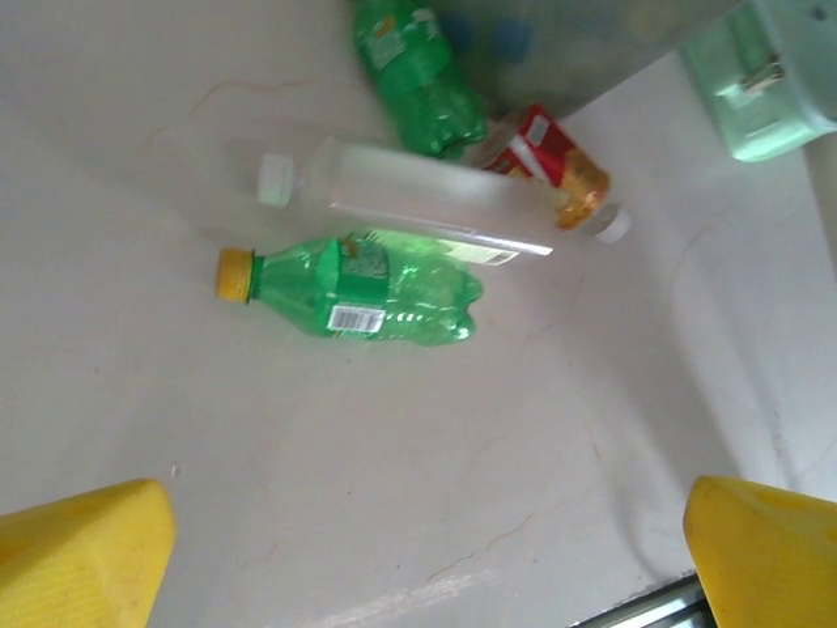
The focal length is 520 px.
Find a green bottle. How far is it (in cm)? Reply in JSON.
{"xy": [349, 287], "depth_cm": 29.0}
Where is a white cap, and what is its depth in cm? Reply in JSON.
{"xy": [277, 166], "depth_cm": 30.5}
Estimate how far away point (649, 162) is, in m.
0.514
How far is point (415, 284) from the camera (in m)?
0.314
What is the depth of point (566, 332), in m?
0.426
